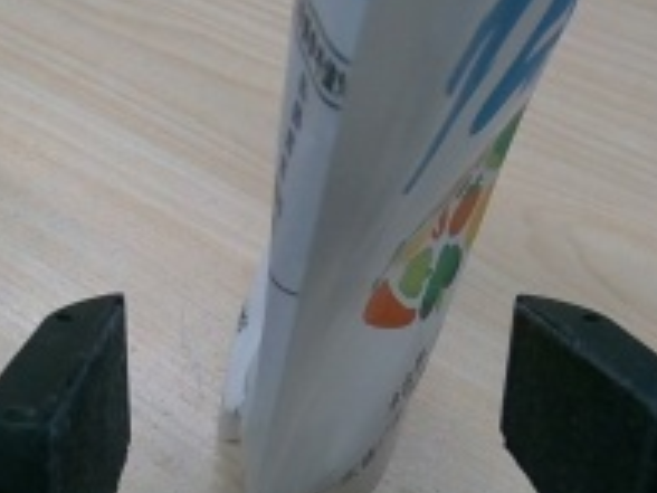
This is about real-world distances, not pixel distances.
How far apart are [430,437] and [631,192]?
117 mm

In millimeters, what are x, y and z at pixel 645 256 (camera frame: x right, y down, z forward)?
(89, 3, 217)

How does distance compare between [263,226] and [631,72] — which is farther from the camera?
[631,72]

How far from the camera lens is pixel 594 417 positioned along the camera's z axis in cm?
8.4

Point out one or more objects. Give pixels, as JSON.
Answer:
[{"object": "pouch", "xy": [387, 202]}]

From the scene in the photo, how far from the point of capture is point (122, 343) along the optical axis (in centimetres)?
9.4

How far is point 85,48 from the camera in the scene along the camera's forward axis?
0.808ft

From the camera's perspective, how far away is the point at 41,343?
8.1cm

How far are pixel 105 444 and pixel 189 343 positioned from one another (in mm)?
87

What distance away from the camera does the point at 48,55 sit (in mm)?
240

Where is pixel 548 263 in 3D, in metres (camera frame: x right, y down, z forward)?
(0.060, 0.005, 0.209)

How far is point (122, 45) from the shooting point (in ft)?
0.822

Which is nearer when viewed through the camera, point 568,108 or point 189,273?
point 189,273

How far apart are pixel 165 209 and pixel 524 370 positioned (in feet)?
0.411

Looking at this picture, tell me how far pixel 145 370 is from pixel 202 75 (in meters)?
0.118

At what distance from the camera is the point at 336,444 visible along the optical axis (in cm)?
12.0

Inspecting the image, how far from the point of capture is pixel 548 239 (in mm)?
215
